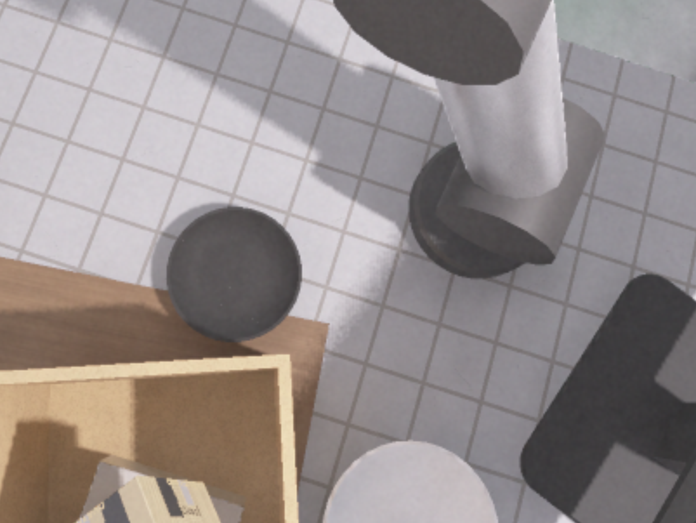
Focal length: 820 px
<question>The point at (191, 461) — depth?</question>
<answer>It's 686 mm away.</answer>
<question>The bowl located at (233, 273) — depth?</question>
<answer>It's 709 mm away.</answer>
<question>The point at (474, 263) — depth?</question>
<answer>It's 704 mm away.</answer>
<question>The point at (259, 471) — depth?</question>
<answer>It's 691 mm away.</answer>
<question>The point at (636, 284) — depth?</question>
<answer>It's 742 mm away.</answer>
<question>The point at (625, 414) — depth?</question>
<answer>It's 725 mm away.</answer>
